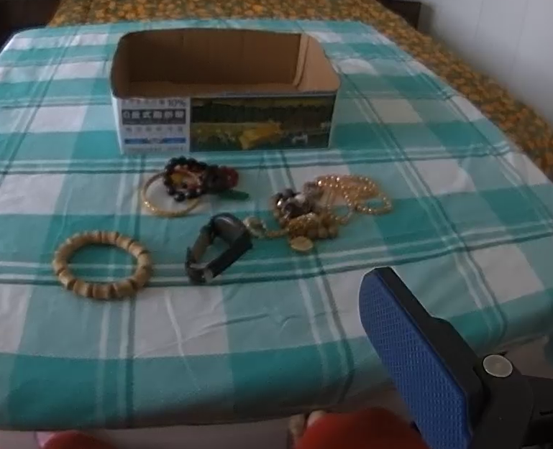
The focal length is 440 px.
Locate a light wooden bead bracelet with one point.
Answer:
(102, 265)

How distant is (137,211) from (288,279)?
0.571 feet

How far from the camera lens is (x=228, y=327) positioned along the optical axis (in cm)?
36.4

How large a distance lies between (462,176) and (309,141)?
221 millimetres

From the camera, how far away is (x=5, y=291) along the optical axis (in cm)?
34.2

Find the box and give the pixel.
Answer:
[224,93]

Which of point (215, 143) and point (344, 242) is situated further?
point (215, 143)

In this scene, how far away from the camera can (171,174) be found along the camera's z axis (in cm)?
47.8

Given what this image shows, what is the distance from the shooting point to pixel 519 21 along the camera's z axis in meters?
2.02

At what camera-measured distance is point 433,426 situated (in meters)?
0.09

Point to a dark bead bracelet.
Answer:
(198, 179)

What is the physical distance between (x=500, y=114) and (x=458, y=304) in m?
1.23

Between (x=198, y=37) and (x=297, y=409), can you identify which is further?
(x=198, y=37)

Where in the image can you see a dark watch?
(217, 247)

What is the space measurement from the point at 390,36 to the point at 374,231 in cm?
164.8

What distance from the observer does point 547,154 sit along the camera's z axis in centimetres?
127.9

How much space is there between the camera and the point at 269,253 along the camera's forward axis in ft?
1.43

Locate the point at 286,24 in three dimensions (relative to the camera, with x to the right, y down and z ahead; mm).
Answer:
(38, -468, 980)

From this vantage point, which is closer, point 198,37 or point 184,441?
point 198,37

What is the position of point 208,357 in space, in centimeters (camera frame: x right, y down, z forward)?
(-5.0, 10.6, 34.0)

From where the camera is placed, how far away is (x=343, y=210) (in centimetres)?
49.6

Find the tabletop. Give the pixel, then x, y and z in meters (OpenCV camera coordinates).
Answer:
(248, 337), at (-0.020, 0.093, 0.360)
